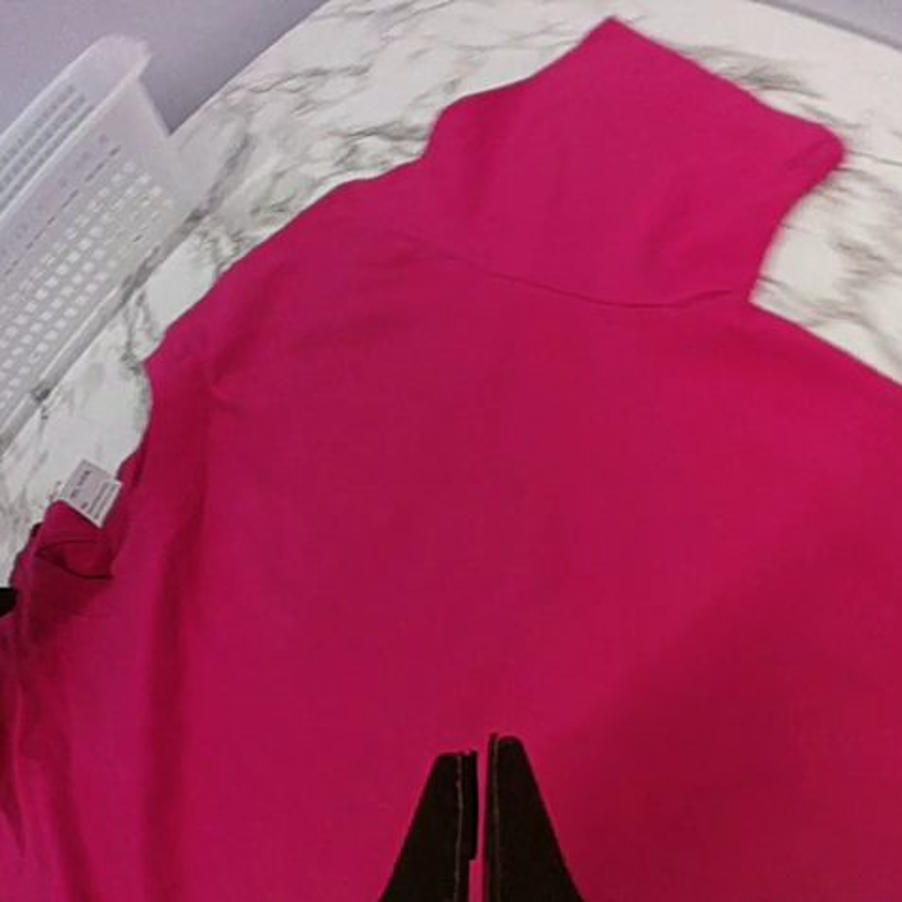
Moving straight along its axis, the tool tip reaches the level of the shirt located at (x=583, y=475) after twelve centimetres.
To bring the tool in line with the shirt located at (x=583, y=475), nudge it right.
